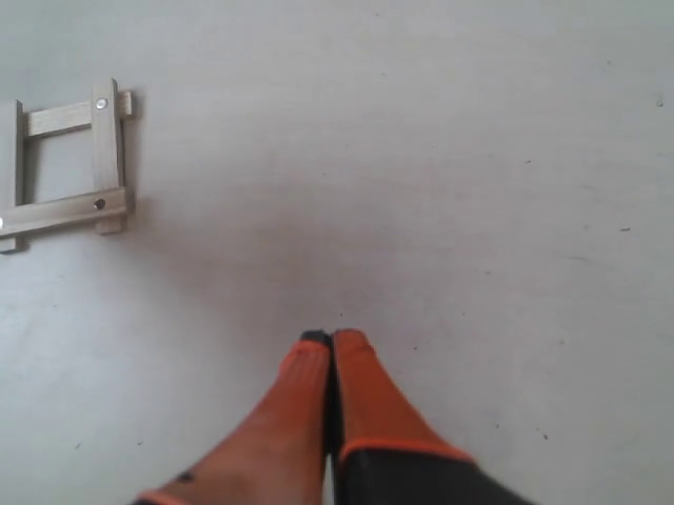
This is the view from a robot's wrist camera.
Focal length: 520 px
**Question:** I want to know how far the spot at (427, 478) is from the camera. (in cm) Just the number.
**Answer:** 6.4

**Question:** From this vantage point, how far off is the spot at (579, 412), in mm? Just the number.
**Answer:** 264

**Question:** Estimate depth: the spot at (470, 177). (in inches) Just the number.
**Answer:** 12.2

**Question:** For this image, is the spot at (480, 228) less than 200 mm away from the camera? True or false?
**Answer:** False.

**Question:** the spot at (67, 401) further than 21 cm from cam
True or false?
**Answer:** True.

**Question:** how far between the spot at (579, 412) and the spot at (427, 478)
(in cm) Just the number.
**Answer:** 23.7

